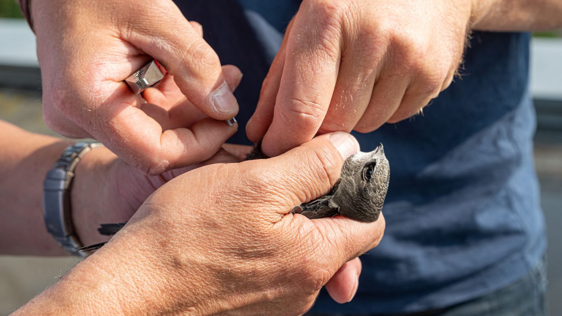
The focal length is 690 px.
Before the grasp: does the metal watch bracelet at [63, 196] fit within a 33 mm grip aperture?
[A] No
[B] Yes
B
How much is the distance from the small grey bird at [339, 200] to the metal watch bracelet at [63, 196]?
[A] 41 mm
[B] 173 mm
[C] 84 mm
B
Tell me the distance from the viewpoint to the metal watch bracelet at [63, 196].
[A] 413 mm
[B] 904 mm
A
